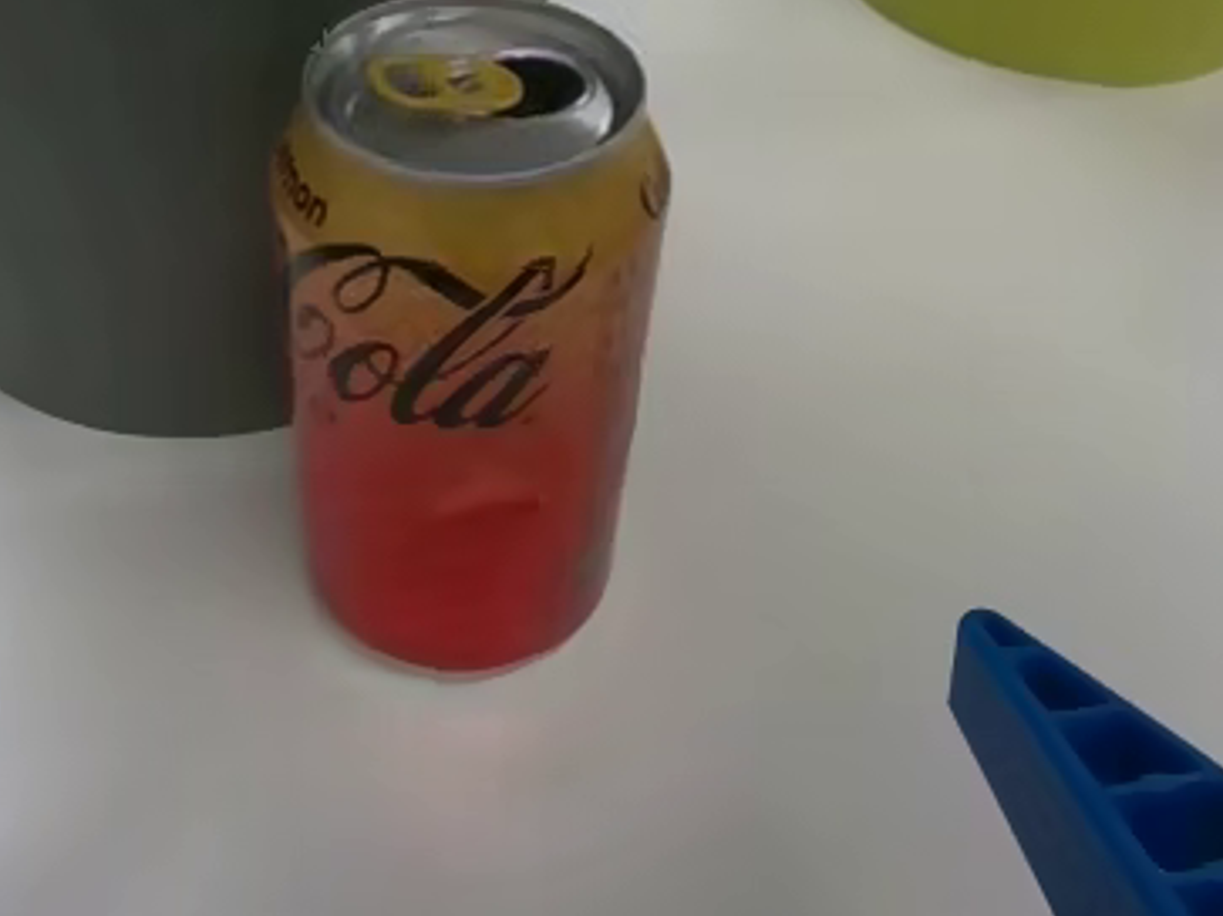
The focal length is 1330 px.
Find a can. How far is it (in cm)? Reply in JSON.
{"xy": [469, 244], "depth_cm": 19.2}
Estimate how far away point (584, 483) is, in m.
0.233
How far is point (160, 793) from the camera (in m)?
0.243
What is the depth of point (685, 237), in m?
0.375
